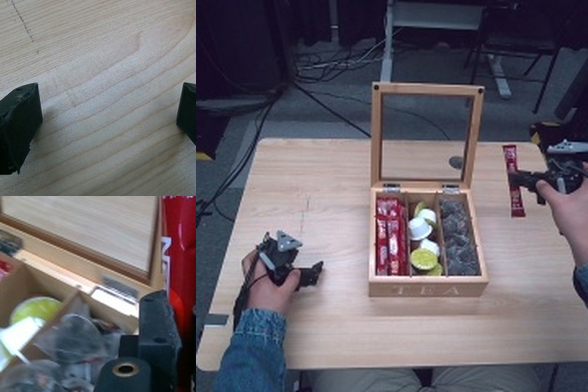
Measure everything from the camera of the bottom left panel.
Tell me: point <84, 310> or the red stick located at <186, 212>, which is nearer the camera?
the red stick located at <186, 212>
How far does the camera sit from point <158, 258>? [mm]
around 217mm
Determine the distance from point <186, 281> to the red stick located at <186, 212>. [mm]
around 19mm
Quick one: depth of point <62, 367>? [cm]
around 23.6cm
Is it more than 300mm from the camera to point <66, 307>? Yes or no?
no
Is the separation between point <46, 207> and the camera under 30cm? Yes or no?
no
